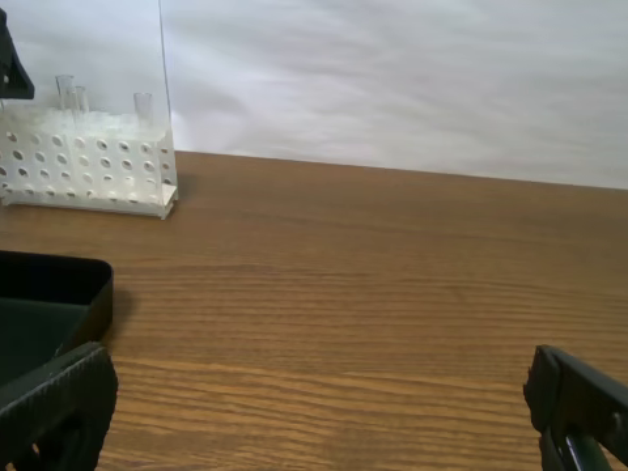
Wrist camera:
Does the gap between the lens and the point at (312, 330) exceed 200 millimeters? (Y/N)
Y
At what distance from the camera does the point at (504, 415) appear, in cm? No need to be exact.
29
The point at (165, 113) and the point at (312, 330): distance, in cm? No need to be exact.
41
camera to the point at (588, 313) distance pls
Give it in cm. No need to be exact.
38
